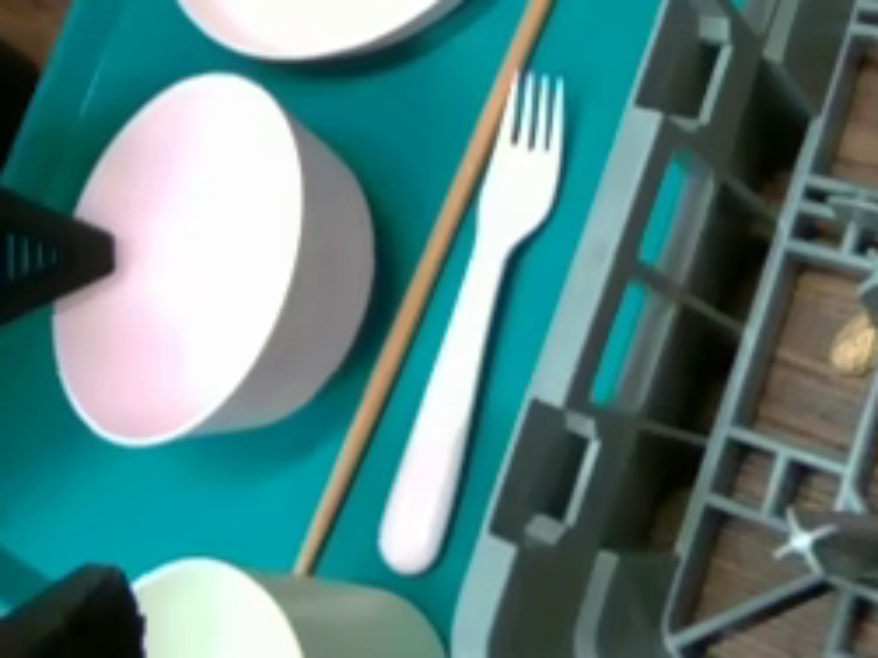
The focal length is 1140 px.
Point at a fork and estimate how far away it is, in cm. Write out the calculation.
Location: (526, 148)
Edges: (405, 573), (552, 77)
Apparent size = √((552 − 405)² + (573 − 77)²) = 517 px
Physical size ≈ 16.0 cm
Distance = focal length × physical size / apparent size = 1140 × 16.0 / 517 = 35.3 cm
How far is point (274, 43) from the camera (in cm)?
41.8
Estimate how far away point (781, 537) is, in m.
0.297
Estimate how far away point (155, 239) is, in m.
0.388
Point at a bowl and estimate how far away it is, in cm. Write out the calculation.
Location: (208, 337)
Edges: (183, 436), (258, 90)
Apparent size = √((258 − 183)² + (436 − 90)²) = 354 px
Physical size ≈ 11.1 cm
Distance = focal length × physical size / apparent size = 1140 × 11.1 / 354 = 35.7 cm
